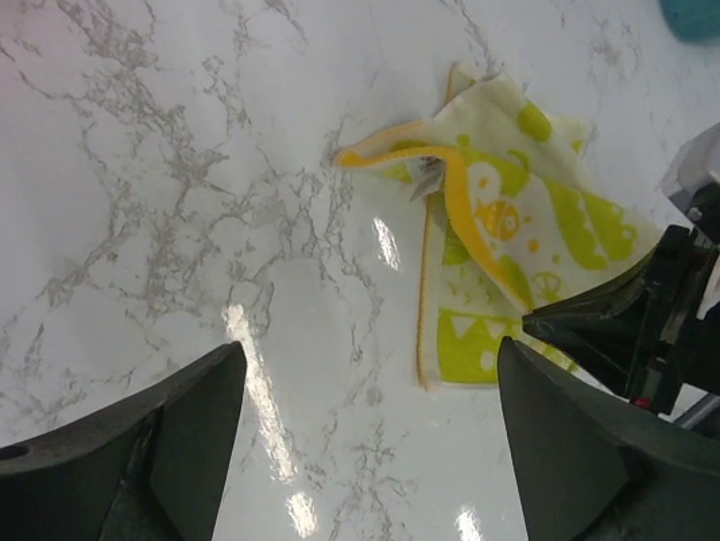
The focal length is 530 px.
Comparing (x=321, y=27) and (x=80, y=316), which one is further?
(x=321, y=27)

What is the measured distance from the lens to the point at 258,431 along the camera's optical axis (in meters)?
0.305

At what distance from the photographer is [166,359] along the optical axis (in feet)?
0.927

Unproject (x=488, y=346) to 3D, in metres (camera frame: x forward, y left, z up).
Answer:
(0.397, -0.098, -0.057)

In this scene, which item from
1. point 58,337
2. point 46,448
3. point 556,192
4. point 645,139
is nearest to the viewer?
point 46,448

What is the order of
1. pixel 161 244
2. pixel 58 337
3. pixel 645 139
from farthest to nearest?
pixel 645 139 → pixel 161 244 → pixel 58 337

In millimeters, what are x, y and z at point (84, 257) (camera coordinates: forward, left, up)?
(266, 137, 7)

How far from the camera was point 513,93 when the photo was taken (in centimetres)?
37.2

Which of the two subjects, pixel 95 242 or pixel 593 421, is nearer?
pixel 593 421

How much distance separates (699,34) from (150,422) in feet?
2.154

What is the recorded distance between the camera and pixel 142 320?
278 mm

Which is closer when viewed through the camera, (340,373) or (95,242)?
(95,242)

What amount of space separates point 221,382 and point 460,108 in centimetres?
31.2

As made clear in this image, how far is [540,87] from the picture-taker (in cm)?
44.5

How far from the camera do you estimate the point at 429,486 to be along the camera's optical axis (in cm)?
36.5

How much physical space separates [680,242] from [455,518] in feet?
0.799

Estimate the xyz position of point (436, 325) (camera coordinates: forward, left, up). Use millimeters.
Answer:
(371, -54, -39)

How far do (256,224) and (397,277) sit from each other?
10.3cm

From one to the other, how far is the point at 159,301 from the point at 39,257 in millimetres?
59

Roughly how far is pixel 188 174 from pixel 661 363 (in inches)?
10.75

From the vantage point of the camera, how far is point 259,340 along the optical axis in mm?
309

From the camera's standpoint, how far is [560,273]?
0.407 m

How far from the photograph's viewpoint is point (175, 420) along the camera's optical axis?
0.325 feet
